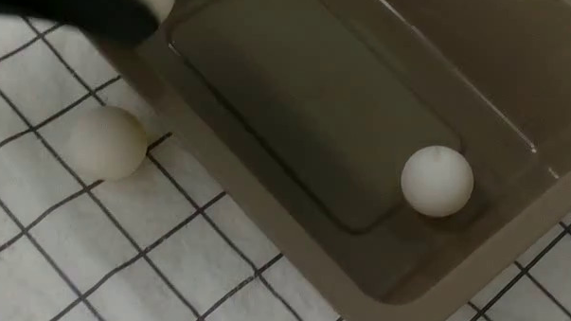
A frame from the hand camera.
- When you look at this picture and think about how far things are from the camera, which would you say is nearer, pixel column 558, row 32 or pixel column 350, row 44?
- pixel column 558, row 32
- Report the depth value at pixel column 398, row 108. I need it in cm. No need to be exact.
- 52cm
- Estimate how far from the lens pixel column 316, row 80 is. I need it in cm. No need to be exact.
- 52cm
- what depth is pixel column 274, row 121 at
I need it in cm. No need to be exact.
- 51cm
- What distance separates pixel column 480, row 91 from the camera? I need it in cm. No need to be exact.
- 53cm
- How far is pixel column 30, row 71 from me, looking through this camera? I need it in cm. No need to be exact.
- 50cm
